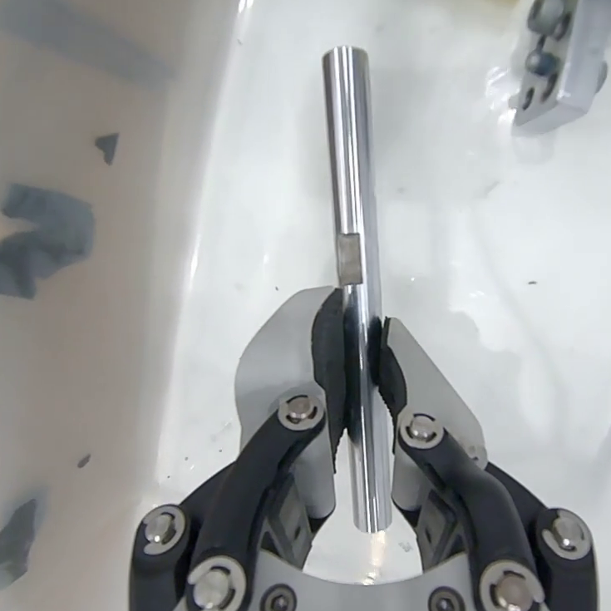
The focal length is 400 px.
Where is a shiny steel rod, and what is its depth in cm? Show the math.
Position in the image: (350, 155)
Opposite edges: (344, 45), (374, 532)
Size in the image = √((374 − 344)² + (532 − 45)²) = 488 px
Actual size ≈ 14.8 cm
Distance = focal length × actual size ÷ size in the image = 400 × 14.8 ÷ 488 = 12.1 cm
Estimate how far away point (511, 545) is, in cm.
6.6
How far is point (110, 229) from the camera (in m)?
0.121
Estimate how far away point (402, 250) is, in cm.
14.0
